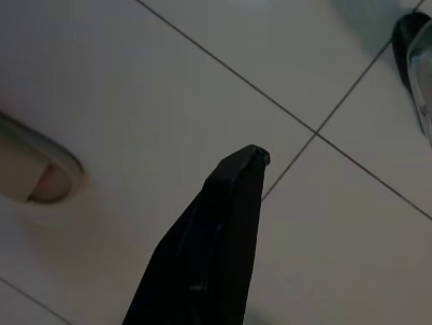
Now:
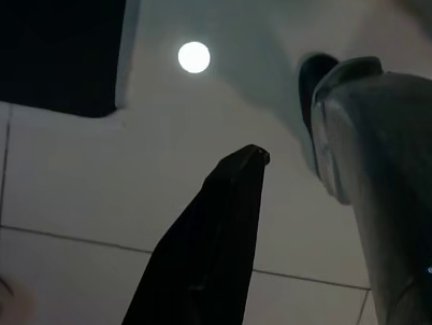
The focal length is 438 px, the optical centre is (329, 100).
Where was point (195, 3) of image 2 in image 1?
out of view
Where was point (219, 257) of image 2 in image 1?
on the gripper
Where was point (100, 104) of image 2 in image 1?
out of view
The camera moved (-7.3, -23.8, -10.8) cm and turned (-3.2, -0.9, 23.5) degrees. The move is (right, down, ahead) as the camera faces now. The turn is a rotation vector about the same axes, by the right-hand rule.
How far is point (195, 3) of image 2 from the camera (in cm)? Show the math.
Same point in image 1: out of view, so can't triangulate
Depth ≈ 57.8 cm
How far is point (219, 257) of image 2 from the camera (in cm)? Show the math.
Same point in image 1: it moves with the camera, so can't triangulate
Depth ≈ 7.4 cm
